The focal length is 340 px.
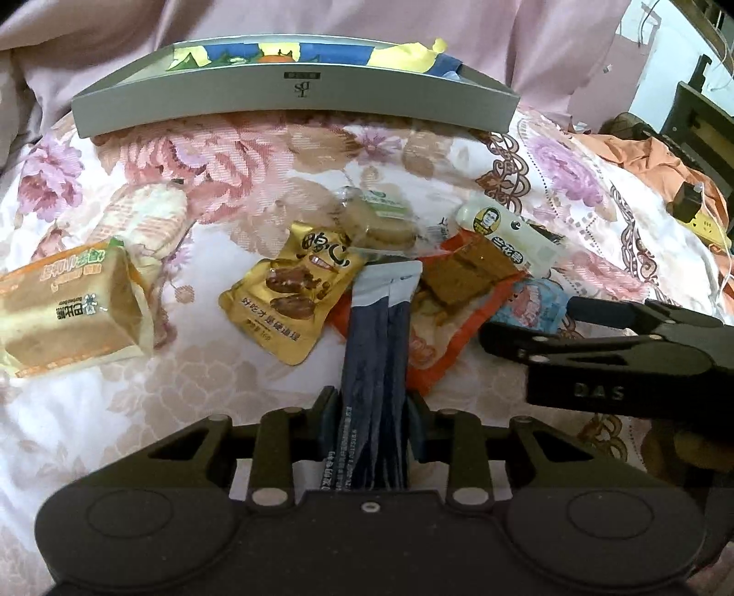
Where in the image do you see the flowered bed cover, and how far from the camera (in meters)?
(137, 412), 0.143 meters

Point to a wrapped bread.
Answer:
[69, 311]

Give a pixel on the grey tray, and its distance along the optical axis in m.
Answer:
(293,103), 0.204 m

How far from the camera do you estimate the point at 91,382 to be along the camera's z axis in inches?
5.64

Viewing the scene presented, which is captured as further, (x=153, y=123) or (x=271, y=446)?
(x=153, y=123)

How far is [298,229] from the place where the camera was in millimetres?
226

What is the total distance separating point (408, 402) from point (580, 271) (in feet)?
0.75

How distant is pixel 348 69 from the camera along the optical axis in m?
0.18

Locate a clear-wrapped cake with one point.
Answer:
(380, 220)

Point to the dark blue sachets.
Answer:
[375,348]

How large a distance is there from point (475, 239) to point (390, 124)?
0.11 metres

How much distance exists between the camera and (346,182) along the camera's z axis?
0.26 m

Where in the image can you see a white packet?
(509, 238)

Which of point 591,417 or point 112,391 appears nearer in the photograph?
point 112,391

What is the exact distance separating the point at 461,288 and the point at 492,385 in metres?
0.07

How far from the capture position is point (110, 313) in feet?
0.42

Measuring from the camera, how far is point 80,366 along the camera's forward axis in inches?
5.70

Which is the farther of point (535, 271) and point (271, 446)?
point (535, 271)

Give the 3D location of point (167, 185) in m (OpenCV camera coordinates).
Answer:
(-0.152, -0.097, 0.210)

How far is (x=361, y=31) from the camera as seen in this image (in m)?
0.40

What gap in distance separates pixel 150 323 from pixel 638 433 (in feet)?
1.04

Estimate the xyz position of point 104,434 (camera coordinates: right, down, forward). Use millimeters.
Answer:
(-138, 62, 130)

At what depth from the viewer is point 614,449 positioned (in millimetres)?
168
